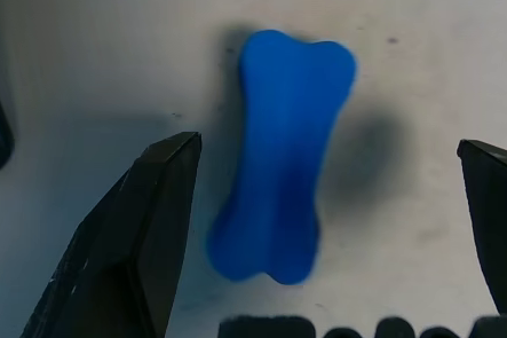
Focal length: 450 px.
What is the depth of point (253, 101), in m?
0.136
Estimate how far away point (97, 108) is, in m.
0.137
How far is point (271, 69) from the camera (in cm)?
13.6
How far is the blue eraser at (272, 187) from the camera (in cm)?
13.4
